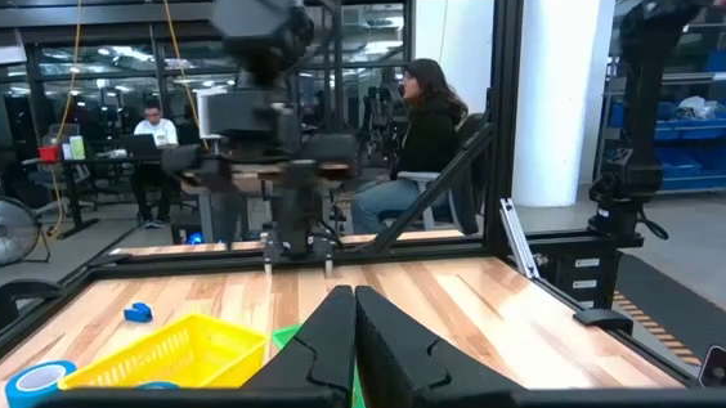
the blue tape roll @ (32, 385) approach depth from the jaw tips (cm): 22.6
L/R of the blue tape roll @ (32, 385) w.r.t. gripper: left
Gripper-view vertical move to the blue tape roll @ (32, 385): down
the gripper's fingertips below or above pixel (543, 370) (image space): above
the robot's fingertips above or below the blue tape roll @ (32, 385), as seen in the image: above
